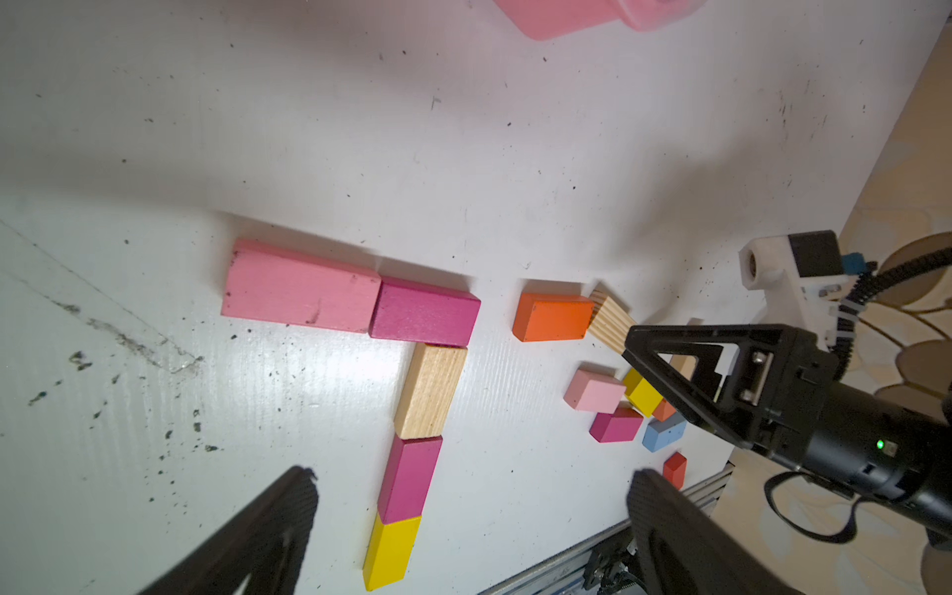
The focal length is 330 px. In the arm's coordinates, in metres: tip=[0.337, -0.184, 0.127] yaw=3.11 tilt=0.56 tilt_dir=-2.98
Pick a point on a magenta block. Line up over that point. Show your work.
Magenta block: at (421, 313)
Where the gripper would land: (377, 340)
Error right in the image ≈ 0.024 m
Error up in the image ≈ 0.010 m
Image right, in the arm's axes = (cos(yaw), sin(yaw)) = (cos(3.11), sin(3.11)) = (-1.000, 0.032)
Image up, in the arm's axes = (-sin(yaw), cos(yaw)) = (-0.032, -1.000)
Move = error right × image right + error up × image up = 0.024 × (-1.000, 0.032) + 0.010 × (-0.032, -1.000) = (-0.024, -0.009) m
New position = tip + move = (0.337, -0.184) + (-0.024, -0.009) = (0.313, -0.193) m
Length of the move = √((-0.024)² + (-0.009)²) = 0.026 m
Lined up to begin with (within 0.02 m)? 0.026 ≥ 0.02, so no
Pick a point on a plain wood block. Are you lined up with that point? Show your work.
Plain wood block: at (438, 362)
Where the gripper would land: (377, 340)
Error right in the image ≈ 0.034 m
Error up in the image ≈ -0.024 m
Image right, in the arm's axes = (cos(yaw), sin(yaw)) = (cos(3.11), sin(3.11)) = (-1.000, 0.032)
Image up, in the arm's axes = (-sin(yaw), cos(yaw)) = (-0.032, -1.000)
Move = error right × image right + error up × image up = 0.034 × (-1.000, 0.032) + (-0.024) × (-0.032, -1.000) = (-0.033, 0.025) m
New position = tip + move = (0.337, -0.184) + (-0.033, 0.025) = (0.304, -0.159) m
Length of the move = √((-0.033)² + 0.025²) = 0.041 m
Lined up (within 0.02 m)? 0.041 ≥ 0.02, so no
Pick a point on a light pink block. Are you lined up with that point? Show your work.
Light pink block: at (593, 393)
Where the gripper would land: (377, 340)
Error right in the image ≈ 0.175 m
Error up in the image ≈ -0.096 m
Image right, in the arm's axes = (cos(yaw), sin(yaw)) = (cos(3.11), sin(3.11)) = (-1.000, 0.032)
Image up, in the arm's axes = (-sin(yaw), cos(yaw)) = (-0.032, -1.000)
Move = error right × image right + error up × image up = 0.175 × (-1.000, 0.032) + (-0.096) × (-0.032, -1.000) = (-0.172, 0.102) m
New position = tip + move = (0.337, -0.184) + (-0.172, 0.102) = (0.165, -0.082) m
Length of the move = √((-0.172)² + 0.102²) = 0.200 m
Lined up (within 0.02 m)? 0.200 ≥ 0.02, so no
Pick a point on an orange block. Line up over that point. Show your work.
Orange block: at (550, 317)
Where the gripper would land: (377, 340)
Error right in the image ≈ 0.116 m
Error up in the image ≈ -0.013 m (measured parallel to the ground, though from here the point appears above the landing spot)
Image right, in the arm's axes = (cos(yaw), sin(yaw)) = (cos(3.11), sin(3.11)) = (-1.000, 0.032)
Image up, in the arm's axes = (-sin(yaw), cos(yaw)) = (-0.032, -1.000)
Move = error right × image right + error up × image up = 0.116 × (-1.000, 0.032) + (-0.013) × (-0.032, -1.000) = (-0.116, 0.017) m
New position = tip + move = (0.337, -0.184) + (-0.116, 0.017) = (0.221, -0.167) m
Length of the move = √((-0.116)² + 0.017²) = 0.117 m
Lined up to begin with (within 0.02 m)? 0.117 ≥ 0.02, so no
